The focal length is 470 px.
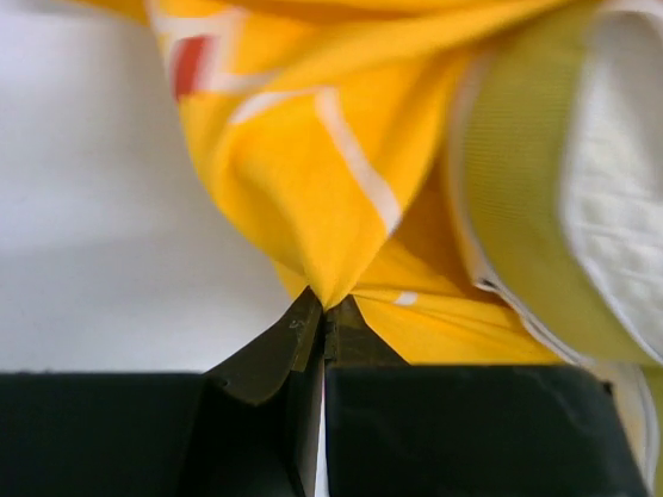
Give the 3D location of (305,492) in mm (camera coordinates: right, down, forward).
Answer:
(-4, 42, 80)

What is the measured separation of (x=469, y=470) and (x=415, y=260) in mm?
194

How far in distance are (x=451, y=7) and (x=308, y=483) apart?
6.00 inches

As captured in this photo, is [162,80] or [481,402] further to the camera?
[162,80]

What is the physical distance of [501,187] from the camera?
16.8 cm

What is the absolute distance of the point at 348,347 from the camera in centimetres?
9.2

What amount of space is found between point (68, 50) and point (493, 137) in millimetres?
188

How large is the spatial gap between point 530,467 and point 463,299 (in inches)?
7.89

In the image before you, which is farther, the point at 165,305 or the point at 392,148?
the point at 165,305

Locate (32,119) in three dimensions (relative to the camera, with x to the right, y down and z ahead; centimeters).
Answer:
(-13.4, -5.8, 21.0)

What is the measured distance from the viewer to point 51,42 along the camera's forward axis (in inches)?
8.13

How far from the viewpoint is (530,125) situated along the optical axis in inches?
6.14

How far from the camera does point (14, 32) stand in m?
0.20

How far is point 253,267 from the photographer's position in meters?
0.25

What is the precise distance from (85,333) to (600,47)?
24.9 cm

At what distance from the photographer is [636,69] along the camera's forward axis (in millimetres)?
132

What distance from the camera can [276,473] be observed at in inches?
2.49

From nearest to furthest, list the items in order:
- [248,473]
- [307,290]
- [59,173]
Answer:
[248,473] < [307,290] < [59,173]

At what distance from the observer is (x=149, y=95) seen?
221mm

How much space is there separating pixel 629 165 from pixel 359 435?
0.486 feet

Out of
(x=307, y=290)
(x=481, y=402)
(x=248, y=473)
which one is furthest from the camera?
(x=307, y=290)

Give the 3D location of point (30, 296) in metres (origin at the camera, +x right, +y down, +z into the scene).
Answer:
(-0.144, 0.023, 0.224)

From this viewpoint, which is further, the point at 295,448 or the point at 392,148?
the point at 392,148
